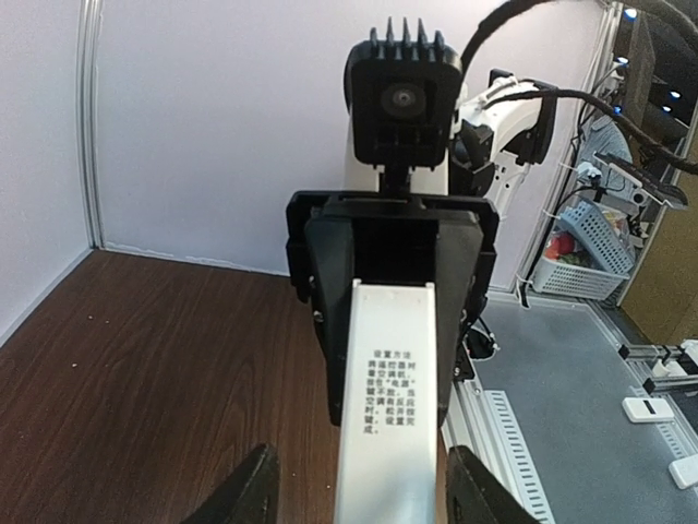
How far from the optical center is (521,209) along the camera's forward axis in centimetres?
74.0

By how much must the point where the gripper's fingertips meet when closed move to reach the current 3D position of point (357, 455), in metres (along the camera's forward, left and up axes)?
(0.003, 0.002, 0.001)

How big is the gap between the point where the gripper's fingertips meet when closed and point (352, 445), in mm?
7

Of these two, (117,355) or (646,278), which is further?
(646,278)

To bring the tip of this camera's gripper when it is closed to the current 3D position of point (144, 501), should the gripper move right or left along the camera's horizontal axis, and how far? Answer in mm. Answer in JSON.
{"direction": "left", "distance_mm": 231}

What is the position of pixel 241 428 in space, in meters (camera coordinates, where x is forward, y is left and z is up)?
(0.414, 0.146, -0.193)

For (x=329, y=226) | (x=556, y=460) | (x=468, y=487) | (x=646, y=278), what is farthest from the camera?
(x=646, y=278)

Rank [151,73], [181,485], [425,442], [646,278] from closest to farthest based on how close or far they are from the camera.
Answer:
[425,442], [181,485], [151,73], [646,278]

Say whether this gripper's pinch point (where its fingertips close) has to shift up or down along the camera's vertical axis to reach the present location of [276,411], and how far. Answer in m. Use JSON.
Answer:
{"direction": "down", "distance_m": 0.127}

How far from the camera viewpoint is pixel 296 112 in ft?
2.066

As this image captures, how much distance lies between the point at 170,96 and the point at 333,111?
1.065ft

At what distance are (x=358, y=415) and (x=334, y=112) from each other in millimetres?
629

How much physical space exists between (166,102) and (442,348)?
2.378ft

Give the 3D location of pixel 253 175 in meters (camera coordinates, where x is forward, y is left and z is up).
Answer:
(0.683, 0.206, 0.192)

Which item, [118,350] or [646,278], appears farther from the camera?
[646,278]

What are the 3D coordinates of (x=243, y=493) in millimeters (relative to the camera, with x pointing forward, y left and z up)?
(66, 24, -47)

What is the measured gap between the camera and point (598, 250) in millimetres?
816

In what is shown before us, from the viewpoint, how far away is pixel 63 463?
29.4cm

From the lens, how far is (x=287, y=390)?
485mm

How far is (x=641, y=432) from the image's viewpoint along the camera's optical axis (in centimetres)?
48.3

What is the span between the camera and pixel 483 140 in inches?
10.64

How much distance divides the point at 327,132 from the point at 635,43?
58.6 centimetres

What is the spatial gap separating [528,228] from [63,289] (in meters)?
0.976

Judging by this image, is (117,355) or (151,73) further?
(151,73)

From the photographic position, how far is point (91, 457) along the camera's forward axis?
31.4 centimetres

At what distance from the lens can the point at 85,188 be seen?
0.647m

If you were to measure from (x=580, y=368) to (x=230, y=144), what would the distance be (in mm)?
818
